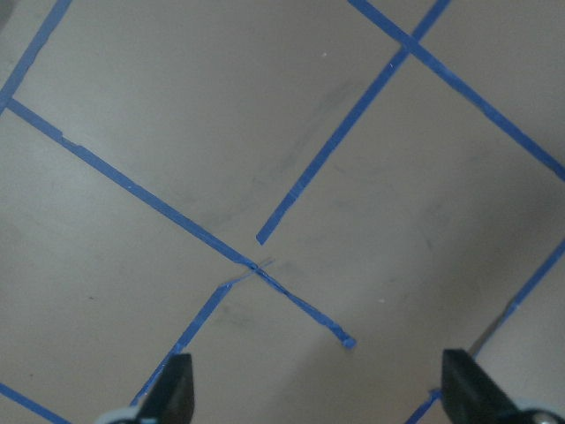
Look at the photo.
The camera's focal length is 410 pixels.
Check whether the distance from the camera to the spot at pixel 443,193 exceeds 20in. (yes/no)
No.
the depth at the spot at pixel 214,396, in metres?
0.397m.
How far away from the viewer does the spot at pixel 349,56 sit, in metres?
0.341m.
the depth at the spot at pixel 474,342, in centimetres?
39.7cm.
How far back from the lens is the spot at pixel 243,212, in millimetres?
363mm.
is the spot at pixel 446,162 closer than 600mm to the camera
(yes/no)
Yes.
